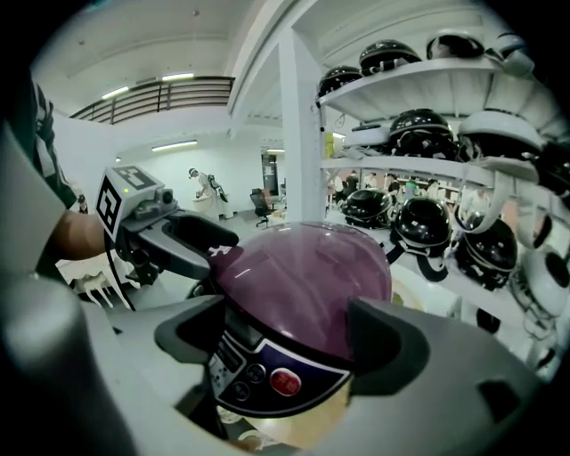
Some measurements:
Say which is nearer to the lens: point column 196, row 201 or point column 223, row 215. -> point column 196, row 201
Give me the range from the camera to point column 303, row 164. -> 0.83 meters
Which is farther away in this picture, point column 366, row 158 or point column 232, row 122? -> point column 232, row 122
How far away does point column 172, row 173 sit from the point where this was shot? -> 2.88 meters
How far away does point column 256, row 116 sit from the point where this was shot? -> 2.55 meters
